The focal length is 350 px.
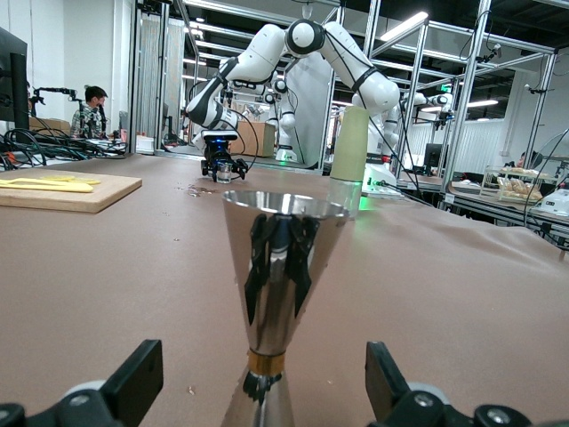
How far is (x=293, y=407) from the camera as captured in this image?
0.601 ft

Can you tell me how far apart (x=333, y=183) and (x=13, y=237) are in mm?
548

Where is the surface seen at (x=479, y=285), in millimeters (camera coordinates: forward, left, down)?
(420, -236, 83)

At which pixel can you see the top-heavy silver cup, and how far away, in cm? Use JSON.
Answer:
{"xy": [280, 294], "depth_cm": 12.3}

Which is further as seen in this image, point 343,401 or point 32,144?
point 32,144

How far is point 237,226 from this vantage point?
0.119 metres

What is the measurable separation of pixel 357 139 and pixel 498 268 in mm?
348

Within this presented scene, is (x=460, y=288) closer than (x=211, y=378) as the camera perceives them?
No

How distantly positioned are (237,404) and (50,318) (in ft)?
0.536

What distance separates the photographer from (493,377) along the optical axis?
233mm

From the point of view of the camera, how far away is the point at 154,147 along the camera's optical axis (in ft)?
8.110

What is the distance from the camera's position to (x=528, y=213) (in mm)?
1482

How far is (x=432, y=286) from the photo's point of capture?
1.300ft

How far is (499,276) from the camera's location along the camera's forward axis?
18.39 inches

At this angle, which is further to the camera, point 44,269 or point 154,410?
point 44,269

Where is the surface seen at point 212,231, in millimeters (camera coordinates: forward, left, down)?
(515, 111, 21)

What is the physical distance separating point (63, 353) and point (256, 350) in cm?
13.8

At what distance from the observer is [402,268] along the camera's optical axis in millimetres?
451
